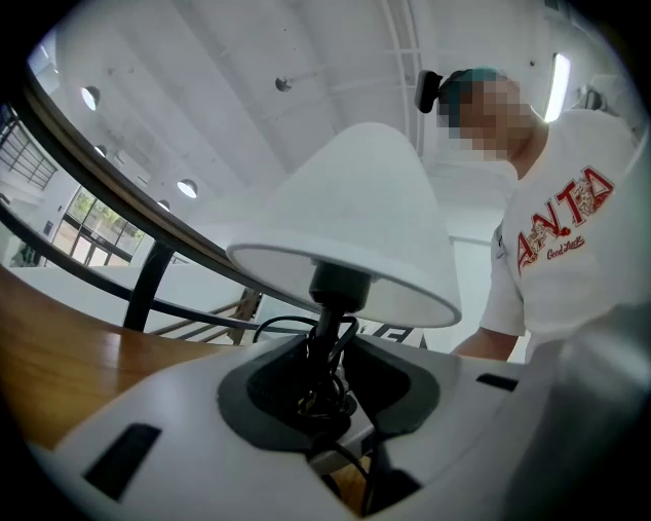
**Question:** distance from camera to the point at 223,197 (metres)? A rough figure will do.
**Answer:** 4.12 metres.

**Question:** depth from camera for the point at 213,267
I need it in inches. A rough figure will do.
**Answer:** 18 inches.

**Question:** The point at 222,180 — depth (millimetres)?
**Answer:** 3616 millimetres.

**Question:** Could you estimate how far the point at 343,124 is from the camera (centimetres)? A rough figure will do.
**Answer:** 206 centimetres.

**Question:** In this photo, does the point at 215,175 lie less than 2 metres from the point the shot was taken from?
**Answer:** No.

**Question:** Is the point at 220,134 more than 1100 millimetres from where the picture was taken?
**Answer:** Yes.

